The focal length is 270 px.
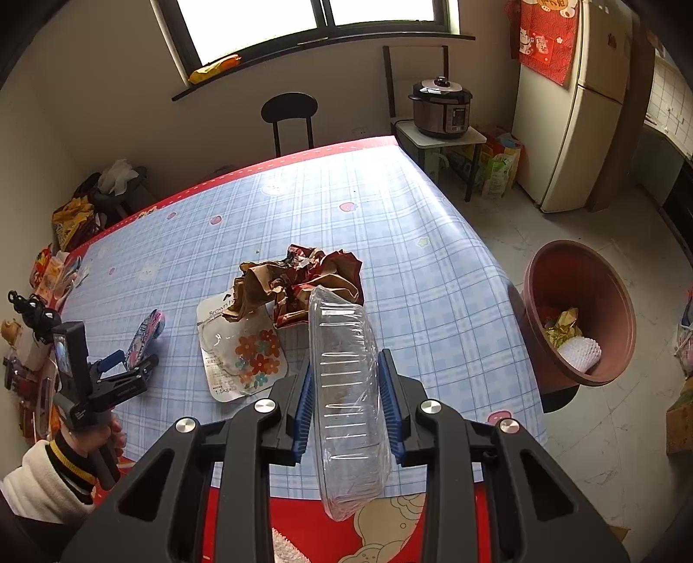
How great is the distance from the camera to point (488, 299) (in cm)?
26.4

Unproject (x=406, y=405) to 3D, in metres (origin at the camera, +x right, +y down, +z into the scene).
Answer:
(0.019, 0.037, 0.078)

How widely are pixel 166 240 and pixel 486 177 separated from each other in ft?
4.99

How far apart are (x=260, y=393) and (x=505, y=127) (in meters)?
1.98

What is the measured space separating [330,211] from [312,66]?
105.9 cm

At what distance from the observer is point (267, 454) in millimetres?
62

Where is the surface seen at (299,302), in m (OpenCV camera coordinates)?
(-0.049, 0.015, 0.282)

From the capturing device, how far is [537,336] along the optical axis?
0.974ft

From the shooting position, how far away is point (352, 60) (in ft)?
3.08

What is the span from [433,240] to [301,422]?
31.6 centimetres

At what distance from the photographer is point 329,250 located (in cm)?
38.5

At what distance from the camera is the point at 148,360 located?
279 mm

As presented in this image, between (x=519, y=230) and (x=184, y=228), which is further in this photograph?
(x=519, y=230)

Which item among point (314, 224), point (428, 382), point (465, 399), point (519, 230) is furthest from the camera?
point (519, 230)

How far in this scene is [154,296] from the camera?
0.41 metres

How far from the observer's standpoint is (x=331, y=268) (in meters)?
0.32
